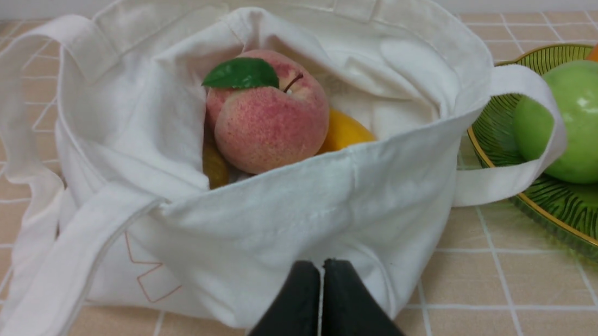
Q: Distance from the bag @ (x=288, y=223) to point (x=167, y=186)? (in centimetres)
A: 5.9 centimetres.
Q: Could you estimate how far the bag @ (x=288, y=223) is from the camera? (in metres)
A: 0.198 metres.
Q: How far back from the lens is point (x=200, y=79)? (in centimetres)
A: 30.3 centimetres.
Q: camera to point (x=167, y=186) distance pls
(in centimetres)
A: 21.8 centimetres.
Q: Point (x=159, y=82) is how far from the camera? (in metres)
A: 0.272 metres.
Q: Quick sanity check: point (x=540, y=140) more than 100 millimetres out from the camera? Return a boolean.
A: True
